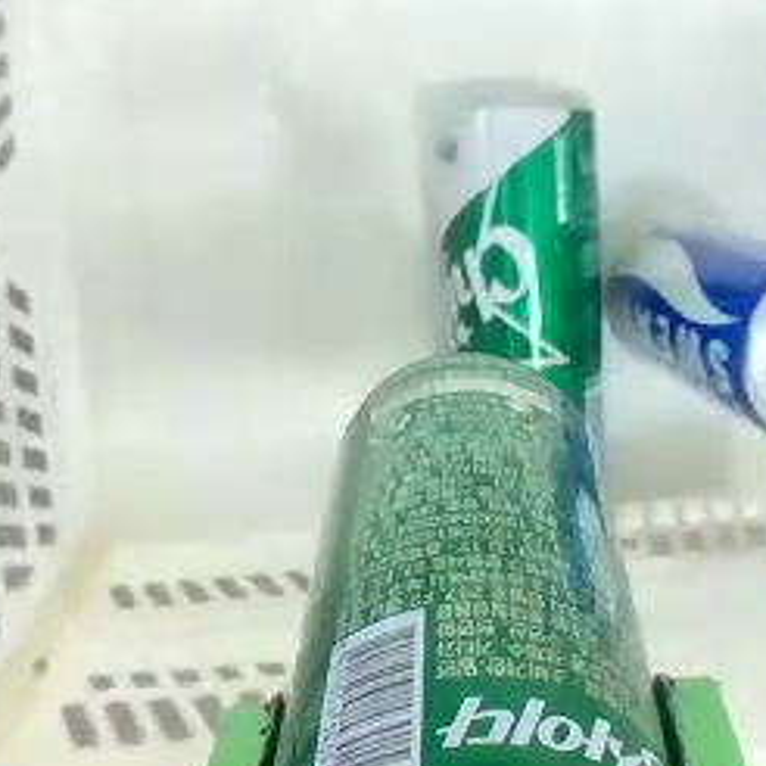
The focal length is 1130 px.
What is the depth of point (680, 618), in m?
0.307
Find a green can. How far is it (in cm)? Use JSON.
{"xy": [509, 141], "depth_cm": 33.7}
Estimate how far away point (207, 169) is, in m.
0.373
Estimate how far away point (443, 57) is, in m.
0.373
